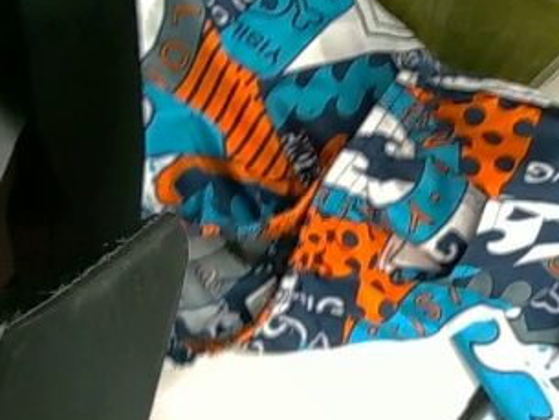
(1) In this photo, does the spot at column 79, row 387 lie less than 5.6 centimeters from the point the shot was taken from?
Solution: No.
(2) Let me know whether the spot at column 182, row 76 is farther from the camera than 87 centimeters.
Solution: No.
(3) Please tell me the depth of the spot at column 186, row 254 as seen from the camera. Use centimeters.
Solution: 16.0 centimeters.
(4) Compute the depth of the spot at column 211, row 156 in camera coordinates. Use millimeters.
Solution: 457 millimeters.
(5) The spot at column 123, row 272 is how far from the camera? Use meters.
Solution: 0.122 meters.
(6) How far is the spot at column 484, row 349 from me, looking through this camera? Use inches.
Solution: 18.2 inches.
